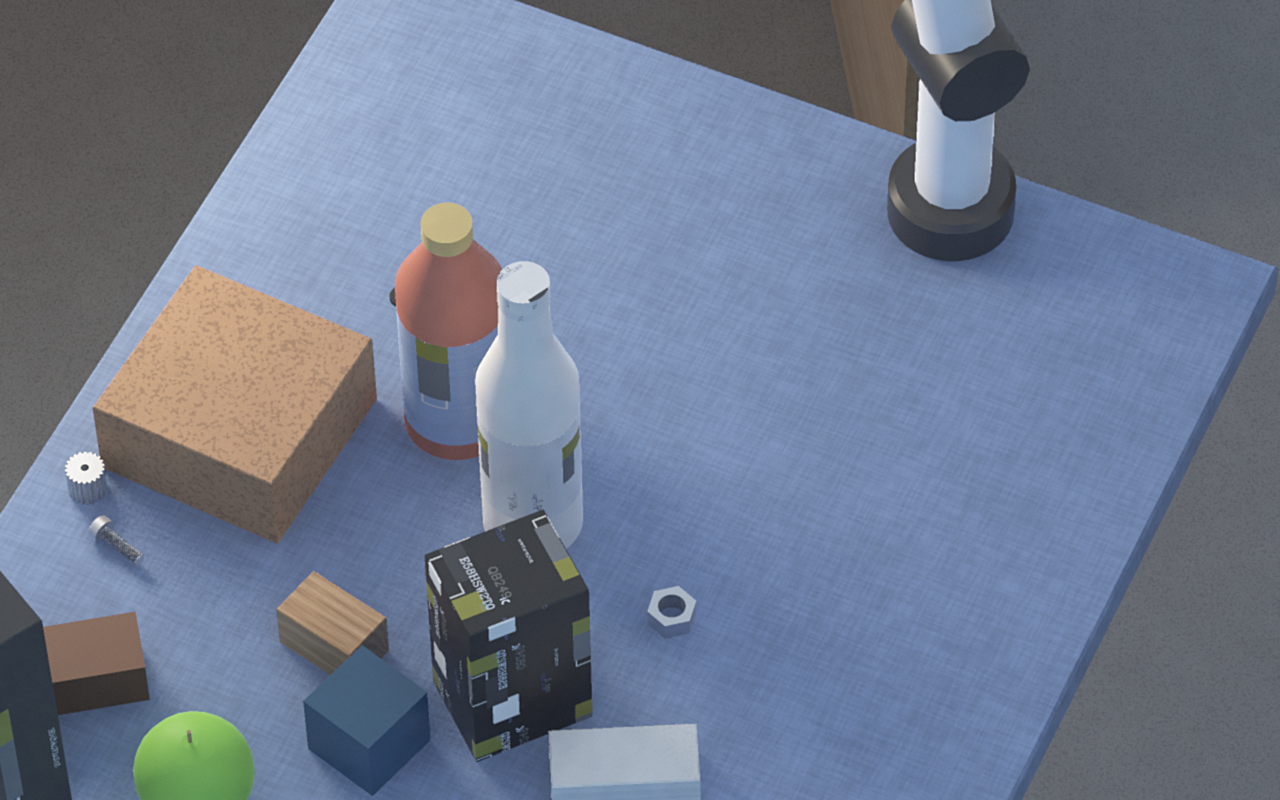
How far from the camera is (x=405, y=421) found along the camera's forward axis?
3384mm

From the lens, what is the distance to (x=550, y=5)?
15.374 feet

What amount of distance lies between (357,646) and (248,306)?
241 mm

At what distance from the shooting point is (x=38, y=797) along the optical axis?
3.21 meters

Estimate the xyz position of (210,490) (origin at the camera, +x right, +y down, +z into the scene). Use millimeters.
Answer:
(-256, 54, 3330)

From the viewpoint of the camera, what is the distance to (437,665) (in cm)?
325.0

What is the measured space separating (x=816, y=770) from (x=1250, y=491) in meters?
1.21

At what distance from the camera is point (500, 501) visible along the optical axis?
3293mm

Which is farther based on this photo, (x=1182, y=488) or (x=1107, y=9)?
(x=1107, y=9)

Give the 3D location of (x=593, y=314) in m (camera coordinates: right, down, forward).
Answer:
(-0.029, -0.053, 3.440)

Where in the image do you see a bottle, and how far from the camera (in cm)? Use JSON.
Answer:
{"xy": [529, 411], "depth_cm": 321.6}

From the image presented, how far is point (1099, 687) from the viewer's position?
427.4cm

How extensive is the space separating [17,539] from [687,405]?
1.353 feet

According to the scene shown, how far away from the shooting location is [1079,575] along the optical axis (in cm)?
332.1

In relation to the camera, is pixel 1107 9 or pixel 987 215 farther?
pixel 1107 9

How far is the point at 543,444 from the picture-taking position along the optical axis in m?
3.24

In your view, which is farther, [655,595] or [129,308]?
[129,308]

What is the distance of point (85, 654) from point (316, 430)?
198 millimetres
